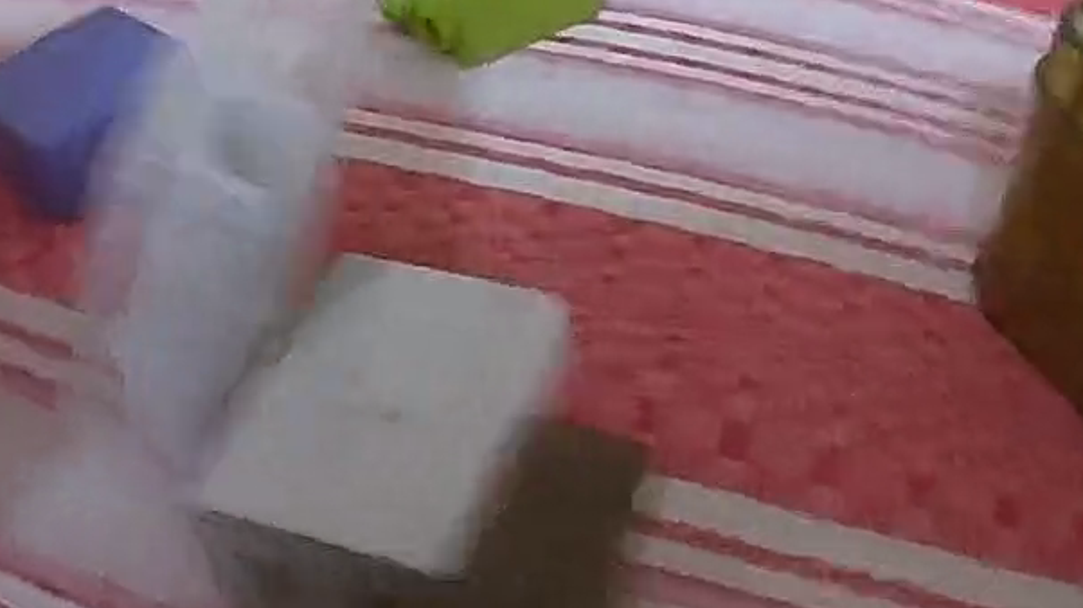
Input: If a zoomed-in crop is centered on the purple block at x=62, y=107 and I want it on the white block at x=385, y=430 instead, which way do I slide the crop, right or left?
Output: right
Input: Suppose the white block at x=385, y=430 and the purple block at x=62, y=107 switched positions. On which side of the purple block at x=62, y=107 would the white block at x=385, y=430 then be, left or right?
Output: left
Input: To drag a selection box from the center of the purple block at x=62, y=107 to the center of the white block at x=385, y=430 in top-origin pixel coordinates, would the y displacement be positive or negative?
Output: positive
